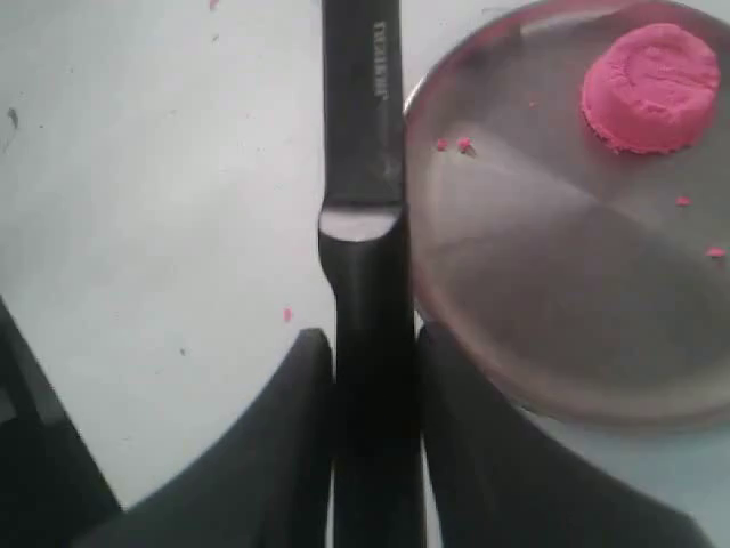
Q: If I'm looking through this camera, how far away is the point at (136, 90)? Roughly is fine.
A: Around 388 mm.
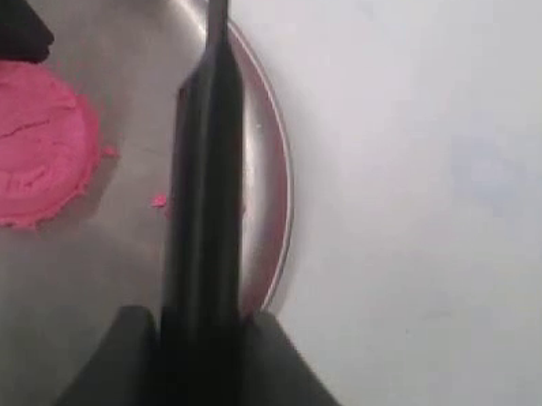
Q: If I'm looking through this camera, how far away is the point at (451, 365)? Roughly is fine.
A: Around 357 mm.
